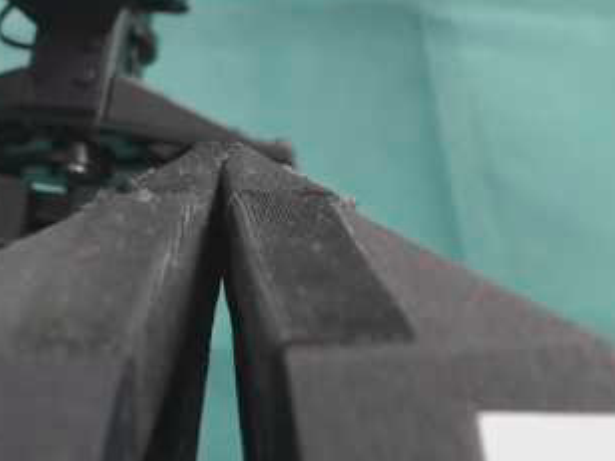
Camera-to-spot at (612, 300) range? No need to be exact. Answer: 20 in
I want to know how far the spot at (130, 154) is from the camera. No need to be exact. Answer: 15 in
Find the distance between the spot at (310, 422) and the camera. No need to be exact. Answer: 2 in
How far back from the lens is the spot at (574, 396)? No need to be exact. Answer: 2 in
